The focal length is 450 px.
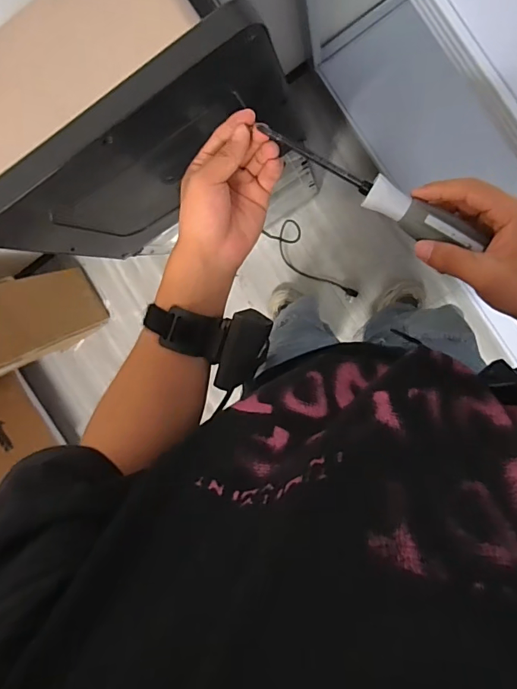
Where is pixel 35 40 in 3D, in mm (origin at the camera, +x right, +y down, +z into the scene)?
(-192, -265, 364)

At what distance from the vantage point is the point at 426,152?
4.049 ft

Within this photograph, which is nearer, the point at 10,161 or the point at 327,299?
the point at 10,161

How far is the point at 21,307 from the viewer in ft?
3.80

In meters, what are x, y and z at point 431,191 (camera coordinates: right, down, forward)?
(0.129, -0.115, 0.314)

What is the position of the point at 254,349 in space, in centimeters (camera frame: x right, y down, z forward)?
(-0.2, 0.1, 39.5)

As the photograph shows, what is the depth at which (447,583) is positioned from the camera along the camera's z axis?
22.7 cm

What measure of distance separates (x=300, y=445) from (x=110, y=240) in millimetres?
412

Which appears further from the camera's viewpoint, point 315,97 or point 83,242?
point 315,97

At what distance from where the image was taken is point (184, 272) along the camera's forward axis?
37.0 cm

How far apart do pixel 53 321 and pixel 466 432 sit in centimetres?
115.2

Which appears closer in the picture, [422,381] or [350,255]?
[422,381]

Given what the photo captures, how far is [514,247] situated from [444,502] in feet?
0.56

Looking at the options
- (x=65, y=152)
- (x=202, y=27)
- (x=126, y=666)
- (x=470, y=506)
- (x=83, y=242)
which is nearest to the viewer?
(x=126, y=666)

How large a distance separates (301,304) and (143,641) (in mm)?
683

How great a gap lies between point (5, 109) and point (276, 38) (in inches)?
27.79

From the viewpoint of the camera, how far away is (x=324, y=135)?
1.31m

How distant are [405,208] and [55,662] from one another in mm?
322

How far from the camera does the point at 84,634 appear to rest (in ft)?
0.73

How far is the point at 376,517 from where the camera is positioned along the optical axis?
0.846 ft

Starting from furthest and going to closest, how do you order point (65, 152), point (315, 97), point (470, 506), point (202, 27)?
1. point (315, 97)
2. point (65, 152)
3. point (202, 27)
4. point (470, 506)

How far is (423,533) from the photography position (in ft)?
0.82

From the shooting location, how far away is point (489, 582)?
0.23 m
